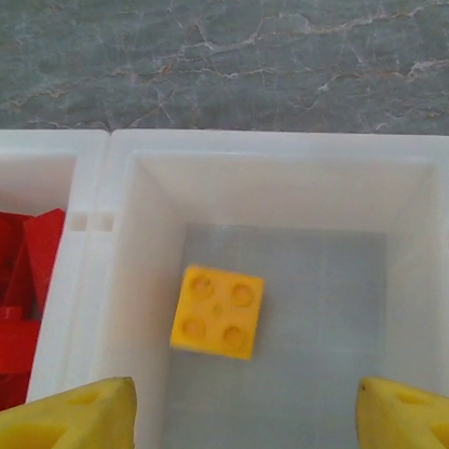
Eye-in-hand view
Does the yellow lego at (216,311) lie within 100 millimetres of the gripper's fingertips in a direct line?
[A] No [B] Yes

[B]

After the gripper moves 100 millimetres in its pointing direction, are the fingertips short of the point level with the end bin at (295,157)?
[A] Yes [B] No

[B]

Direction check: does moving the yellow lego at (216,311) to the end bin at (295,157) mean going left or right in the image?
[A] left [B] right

[B]

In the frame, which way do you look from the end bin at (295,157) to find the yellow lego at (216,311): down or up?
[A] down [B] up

[A]

